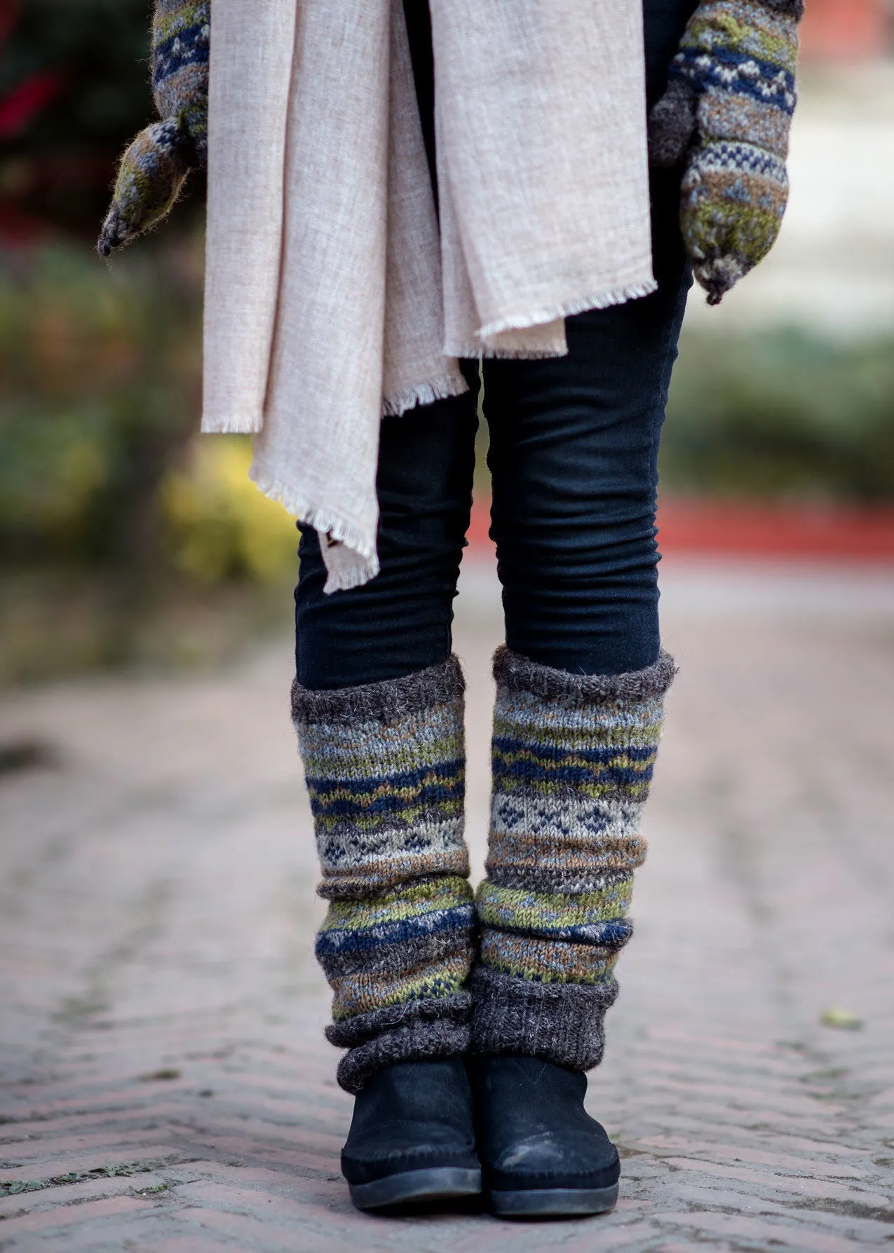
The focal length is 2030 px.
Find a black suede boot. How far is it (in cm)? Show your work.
Position in the image: (540, 1141)
Opposite edges: (494, 1057), (580, 1213)
Size in pixels = √((580 - 494)² + (1213 - 1057)²) = 178 px
Real size ≈ 13.6 cm
Depth = focal length · real size / size in pixels = 2030 · 13.6 / 178 = 155.1 cm
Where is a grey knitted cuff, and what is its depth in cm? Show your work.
Position in the image: (582, 683)
Opposite edges: (494, 675), (669, 685)
Size in pixels = √((669 - 494)² + (685 - 675)²) = 175 px
Real size ≈ 13.9 cm
Depth = focal length · real size / size in pixels = 2030 · 13.9 / 175 = 161.2 cm
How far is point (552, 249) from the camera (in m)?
1.50
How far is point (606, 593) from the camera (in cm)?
160.6
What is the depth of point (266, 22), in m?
1.52
